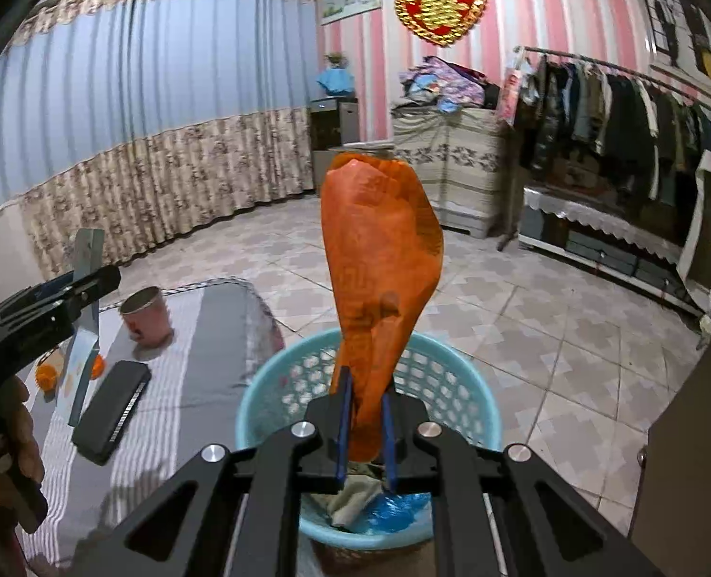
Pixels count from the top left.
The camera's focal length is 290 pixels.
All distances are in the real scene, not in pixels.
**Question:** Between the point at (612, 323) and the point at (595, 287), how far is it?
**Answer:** I'd say 0.35 meters.

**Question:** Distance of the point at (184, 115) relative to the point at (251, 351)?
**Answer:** I'd say 2.46 meters.

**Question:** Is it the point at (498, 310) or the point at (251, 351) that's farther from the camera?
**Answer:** The farther one is the point at (498, 310).

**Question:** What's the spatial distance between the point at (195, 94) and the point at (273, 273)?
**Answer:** Somewhere around 1.82 meters.

